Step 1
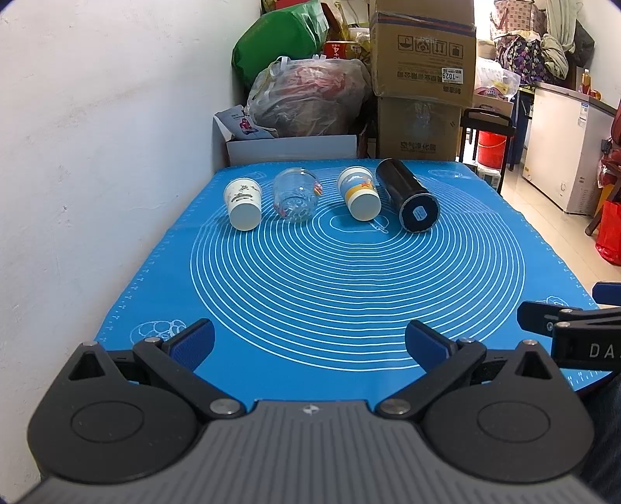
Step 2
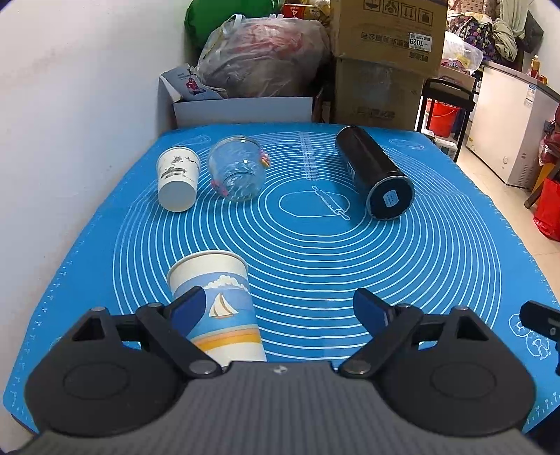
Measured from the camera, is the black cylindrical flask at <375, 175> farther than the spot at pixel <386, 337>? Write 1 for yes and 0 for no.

1

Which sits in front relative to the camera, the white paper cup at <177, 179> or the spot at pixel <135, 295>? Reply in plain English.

Closer: the spot at pixel <135, 295>

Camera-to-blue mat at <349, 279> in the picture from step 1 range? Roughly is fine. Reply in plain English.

Close to 35 cm.

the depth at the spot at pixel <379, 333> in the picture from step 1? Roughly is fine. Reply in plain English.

Roughly 28 cm from the viewpoint.

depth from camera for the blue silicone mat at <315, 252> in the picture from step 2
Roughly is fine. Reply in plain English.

28 cm or so.

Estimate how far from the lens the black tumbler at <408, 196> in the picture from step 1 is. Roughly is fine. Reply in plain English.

Close to 40 cm.

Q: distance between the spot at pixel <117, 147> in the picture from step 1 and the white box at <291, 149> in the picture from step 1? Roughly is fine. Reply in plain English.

About 47 cm, straight-line.

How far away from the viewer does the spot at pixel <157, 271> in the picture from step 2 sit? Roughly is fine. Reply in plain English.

Around 26 cm.

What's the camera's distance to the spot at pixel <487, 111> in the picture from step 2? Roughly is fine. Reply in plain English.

145 cm, roughly.

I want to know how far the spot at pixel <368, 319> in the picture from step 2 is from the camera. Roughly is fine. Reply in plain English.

12 cm, roughly.

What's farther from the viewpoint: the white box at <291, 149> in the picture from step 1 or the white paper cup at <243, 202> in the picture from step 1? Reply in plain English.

The white box lies farther out.

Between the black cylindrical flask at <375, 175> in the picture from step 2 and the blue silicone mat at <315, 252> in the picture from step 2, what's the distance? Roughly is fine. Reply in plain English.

That's roughly 12 cm.

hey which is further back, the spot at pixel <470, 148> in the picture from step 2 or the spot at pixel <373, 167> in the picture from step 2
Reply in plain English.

The spot at pixel <470, 148> in the picture from step 2 lies farther out.

